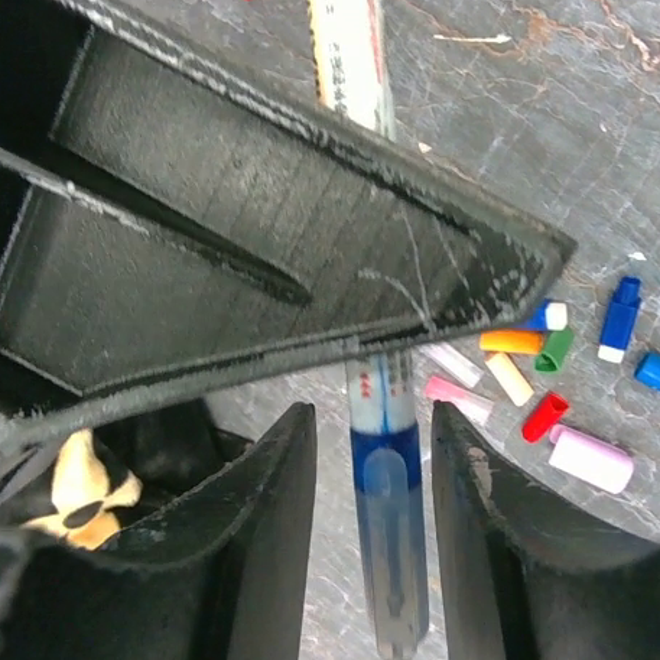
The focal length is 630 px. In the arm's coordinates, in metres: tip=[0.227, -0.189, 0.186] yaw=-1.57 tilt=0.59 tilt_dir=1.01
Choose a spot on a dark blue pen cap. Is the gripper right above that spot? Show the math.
Dark blue pen cap: pixel (657, 370)
Spot straight below the gripper: (569, 187)
Error right in the image ≈ 0.056 m
Error up in the image ≈ -0.074 m
Image right, in the arm's axes = (cos(yaw), sin(yaw)) = (cos(-1.57), sin(-1.57)) = (0.001, -1.000)
Image up, in the arm's axes = (-sin(yaw), cos(yaw)) = (1.000, 0.001)
Move = error right · image right + error up · image up = 0.056 · (0.001, -1.000) + (-0.074) · (1.000, 0.001) = (-0.074, -0.056) m
Target = tip + move = (0.227, -0.189) + (-0.074, -0.056) = (0.153, -0.245) m
Length of the move = √((-0.074)² + (-0.056)²) = 0.093 m
Lined up (within 0.02 m)? 0.093 ≥ 0.02, so no
